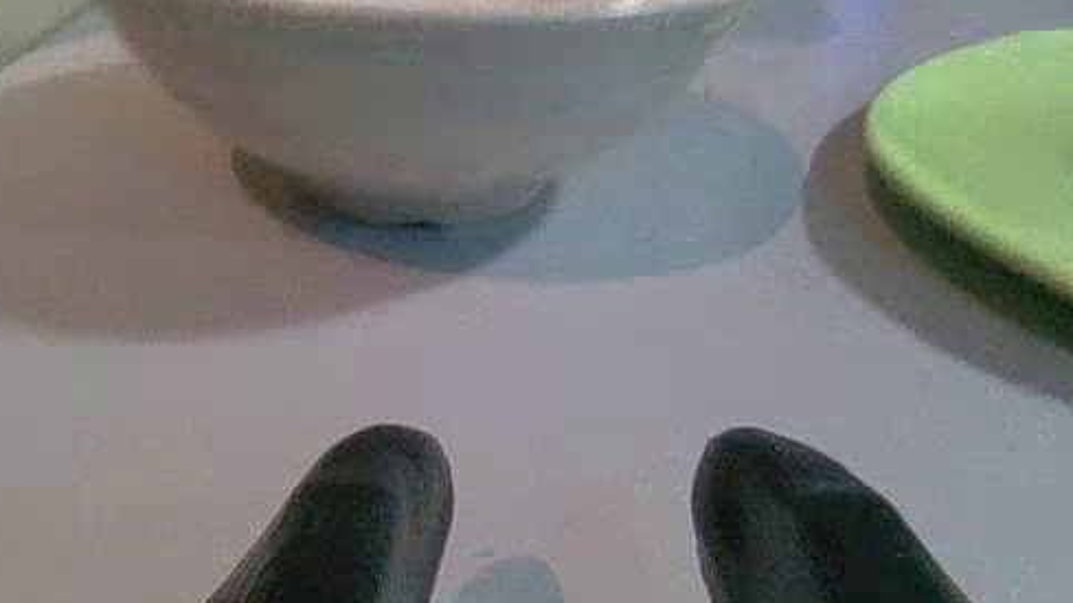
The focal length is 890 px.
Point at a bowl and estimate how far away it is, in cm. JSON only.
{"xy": [365, 75], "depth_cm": 15.6}
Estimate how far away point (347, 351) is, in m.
0.194
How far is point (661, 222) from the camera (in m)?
0.245
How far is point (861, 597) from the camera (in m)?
0.067
